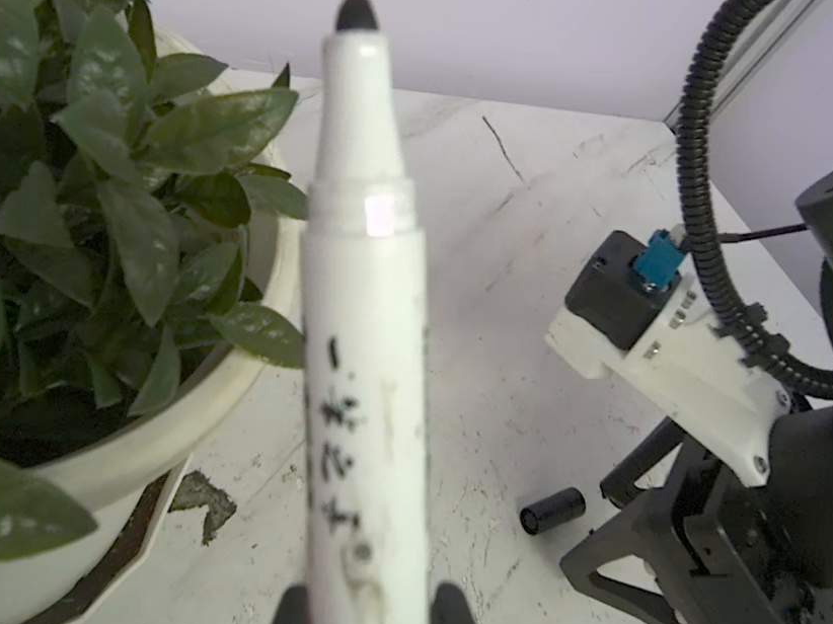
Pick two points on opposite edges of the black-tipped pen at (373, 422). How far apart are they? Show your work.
Actual span ≈ 1.2 cm
Edges: (306, 424), (427, 422)
Span in pixels = √((427 − 306)² + (424 − 422)²) = 121 px
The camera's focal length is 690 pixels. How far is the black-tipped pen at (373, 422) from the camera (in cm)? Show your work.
Distance = focal length × actual span ÷ span in pixels = 690 × 1.2 ÷ 121 = 6.8 cm
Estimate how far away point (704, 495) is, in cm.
25.3
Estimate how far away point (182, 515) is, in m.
0.271
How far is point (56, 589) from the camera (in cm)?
21.5
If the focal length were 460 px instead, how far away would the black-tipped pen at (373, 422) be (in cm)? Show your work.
Distance = focal length × actual span ÷ span in pixels = 460 × 1.2 ÷ 121 = 4.6 cm
